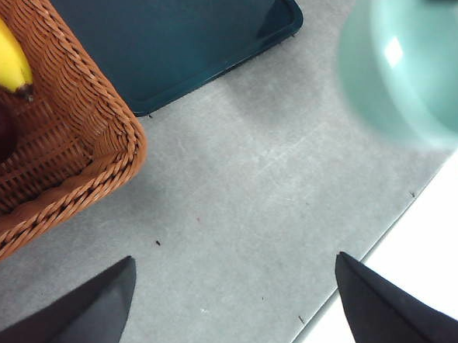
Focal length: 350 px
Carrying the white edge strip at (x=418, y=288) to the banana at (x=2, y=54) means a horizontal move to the left in the frame.
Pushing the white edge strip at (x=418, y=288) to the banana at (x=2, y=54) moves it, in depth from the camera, closer
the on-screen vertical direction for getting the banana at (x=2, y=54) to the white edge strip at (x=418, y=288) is down
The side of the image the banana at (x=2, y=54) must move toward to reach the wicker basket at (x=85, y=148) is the right.
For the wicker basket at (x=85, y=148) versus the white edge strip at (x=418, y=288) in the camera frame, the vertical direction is up.
